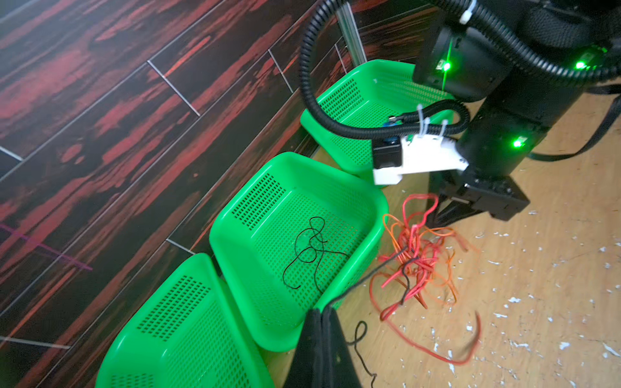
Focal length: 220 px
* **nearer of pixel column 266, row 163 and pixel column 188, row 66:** Pixel column 188, row 66.
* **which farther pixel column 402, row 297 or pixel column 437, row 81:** Pixel column 402, row 297.
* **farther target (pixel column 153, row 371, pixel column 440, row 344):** Pixel column 153, row 371.
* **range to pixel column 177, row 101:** 16.6 in.
